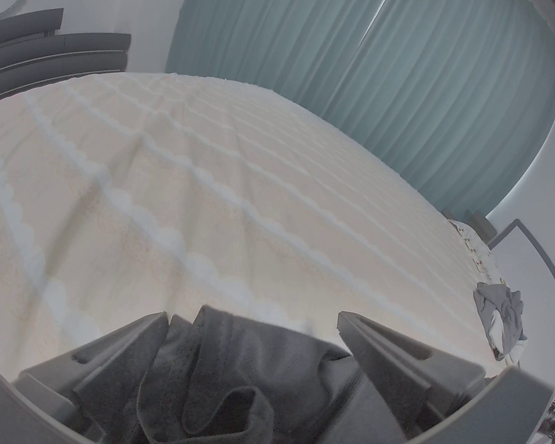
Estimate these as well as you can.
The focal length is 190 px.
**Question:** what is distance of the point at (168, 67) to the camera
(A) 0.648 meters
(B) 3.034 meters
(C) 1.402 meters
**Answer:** (C) 1.402 meters

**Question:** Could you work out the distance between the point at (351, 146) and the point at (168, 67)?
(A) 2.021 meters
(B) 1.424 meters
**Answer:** (A) 2.021 meters

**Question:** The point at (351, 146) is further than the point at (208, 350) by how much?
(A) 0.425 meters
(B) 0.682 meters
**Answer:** (B) 0.682 meters

